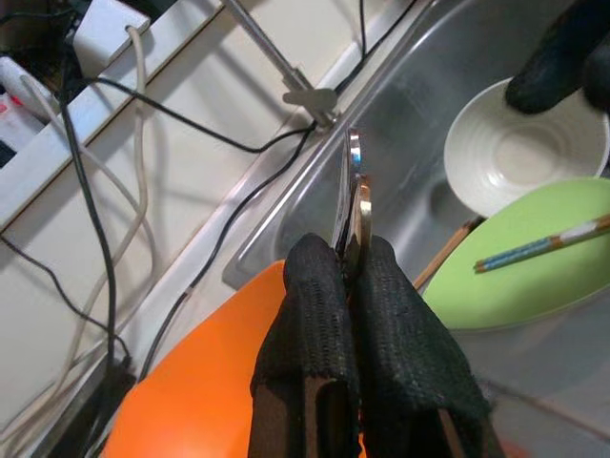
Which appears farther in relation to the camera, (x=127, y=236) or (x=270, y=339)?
(x=127, y=236)

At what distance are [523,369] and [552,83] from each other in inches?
4.60

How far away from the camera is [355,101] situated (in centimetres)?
51.8

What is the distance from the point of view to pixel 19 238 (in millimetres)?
412

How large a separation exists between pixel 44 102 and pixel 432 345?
1.505 ft

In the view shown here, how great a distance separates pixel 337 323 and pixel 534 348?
143 mm

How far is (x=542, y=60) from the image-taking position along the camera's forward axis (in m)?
0.15

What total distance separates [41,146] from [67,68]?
0.10 metres

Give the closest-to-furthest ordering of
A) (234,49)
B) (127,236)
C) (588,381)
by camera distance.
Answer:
1. (588,381)
2. (127,236)
3. (234,49)

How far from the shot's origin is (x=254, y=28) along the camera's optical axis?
0.45m

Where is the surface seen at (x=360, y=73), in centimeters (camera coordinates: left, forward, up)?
(-7.9, 58.6, 24.2)

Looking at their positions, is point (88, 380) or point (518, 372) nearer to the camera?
point (518, 372)

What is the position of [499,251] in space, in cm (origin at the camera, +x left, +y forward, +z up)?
(-19.8, 40.0, -1.9)

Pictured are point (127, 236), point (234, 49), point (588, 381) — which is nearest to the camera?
point (588, 381)

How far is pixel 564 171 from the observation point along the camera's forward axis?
1.363 feet

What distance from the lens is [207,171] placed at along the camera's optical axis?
1.685 ft

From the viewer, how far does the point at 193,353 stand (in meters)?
0.27

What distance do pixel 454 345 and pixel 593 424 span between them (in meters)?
0.12

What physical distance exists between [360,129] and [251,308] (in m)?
0.32

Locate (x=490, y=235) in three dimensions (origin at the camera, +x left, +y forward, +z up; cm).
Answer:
(-19.7, 41.9, -0.2)

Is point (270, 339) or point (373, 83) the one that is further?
point (373, 83)

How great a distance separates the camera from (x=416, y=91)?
52.7 centimetres

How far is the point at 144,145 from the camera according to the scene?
467 mm
